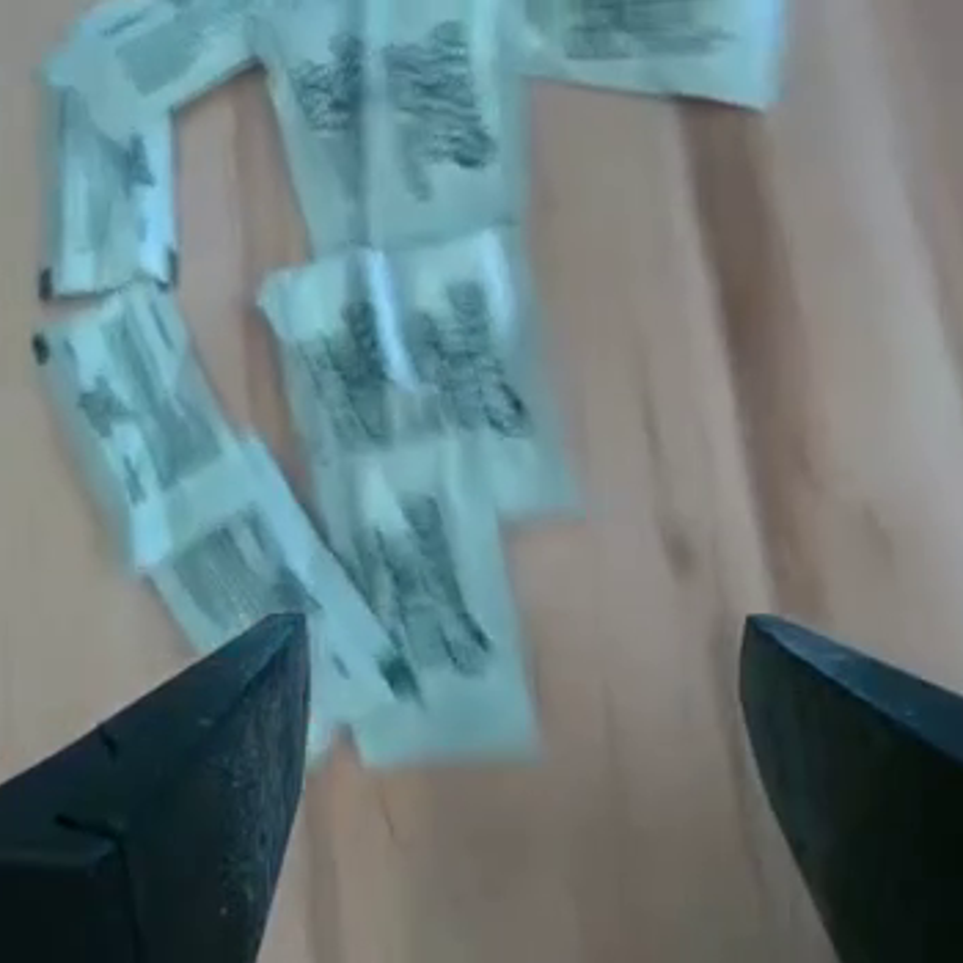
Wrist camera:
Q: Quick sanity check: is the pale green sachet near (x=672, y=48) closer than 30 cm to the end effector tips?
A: Yes.
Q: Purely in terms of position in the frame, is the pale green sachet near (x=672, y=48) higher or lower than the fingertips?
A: Higher.
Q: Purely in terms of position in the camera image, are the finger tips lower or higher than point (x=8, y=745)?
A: Higher.
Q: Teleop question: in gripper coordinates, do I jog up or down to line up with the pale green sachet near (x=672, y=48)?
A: Up.
